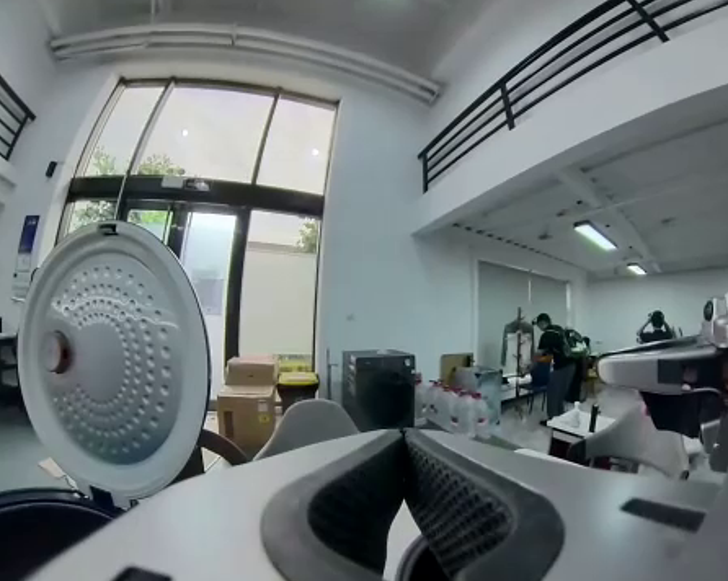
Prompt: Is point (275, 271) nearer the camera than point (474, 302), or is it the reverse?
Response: point (275, 271)

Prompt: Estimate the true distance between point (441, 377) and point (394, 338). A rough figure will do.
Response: approximately 1.0 m

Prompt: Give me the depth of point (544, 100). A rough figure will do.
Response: approximately 1.8 m

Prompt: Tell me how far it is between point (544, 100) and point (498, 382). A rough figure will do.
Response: approximately 3.7 m

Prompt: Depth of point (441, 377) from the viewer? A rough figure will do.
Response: approximately 3.6 m

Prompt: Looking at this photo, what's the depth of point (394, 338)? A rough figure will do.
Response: approximately 3.5 m

